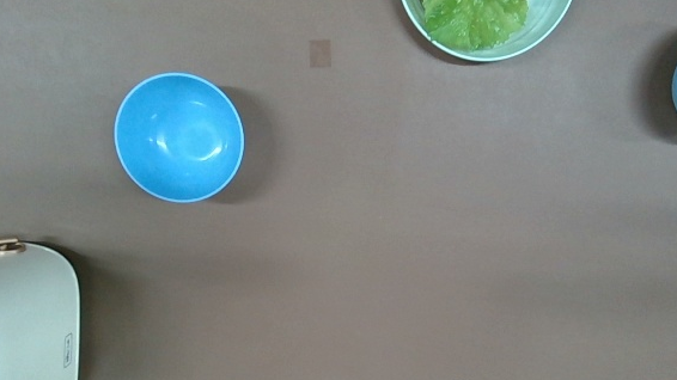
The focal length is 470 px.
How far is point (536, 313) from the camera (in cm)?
59.3
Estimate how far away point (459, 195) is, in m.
0.560
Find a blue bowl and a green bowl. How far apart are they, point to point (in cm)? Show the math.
Blue bowl: at (180, 138), depth ≈ 53.1 cm
Green bowl: at (549, 0), depth ≈ 50.8 cm
Offset across the image ≈ 44.1 cm
Depth offset = 53.1 - 50.8 = 2.3 cm
Distance = √(offset across the image² + depth offset²) = √(44.1² + 2.3²) = 44.2 cm
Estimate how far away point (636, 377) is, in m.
0.616
